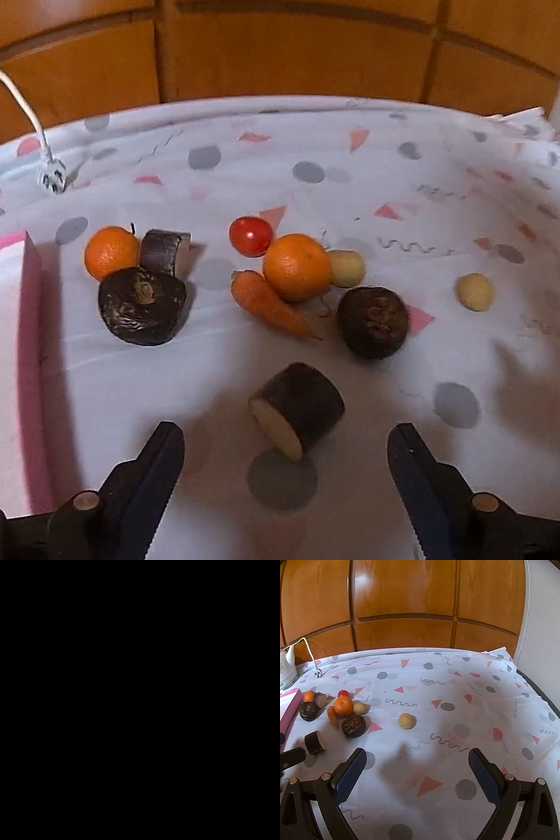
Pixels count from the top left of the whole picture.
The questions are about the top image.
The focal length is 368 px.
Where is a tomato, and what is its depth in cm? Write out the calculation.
Position in the image: (250, 236)
Endpoints: (240, 253), (260, 217)
Span in the image = √((260 − 240)² + (253 − 217)²) = 41 px
True span ≈ 2.8 cm
Depth = focal length × true span ÷ span in the image = 368 × 2.8 ÷ 41 = 25.1 cm
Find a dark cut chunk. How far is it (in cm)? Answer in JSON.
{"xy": [298, 410], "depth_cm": 14.1}
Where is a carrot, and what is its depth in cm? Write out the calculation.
Position in the image: (270, 304)
Endpoints: (234, 273), (297, 338)
Span in the image = √((297 − 234)² + (338 − 273)²) = 91 px
True span ≈ 5.1 cm
Depth = focal length × true span ÷ span in the image = 368 × 5.1 ÷ 91 = 20.6 cm
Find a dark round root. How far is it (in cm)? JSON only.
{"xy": [141, 307], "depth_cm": 17.8}
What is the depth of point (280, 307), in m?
0.201
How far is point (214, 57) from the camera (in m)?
0.346
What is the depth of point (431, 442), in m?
0.168
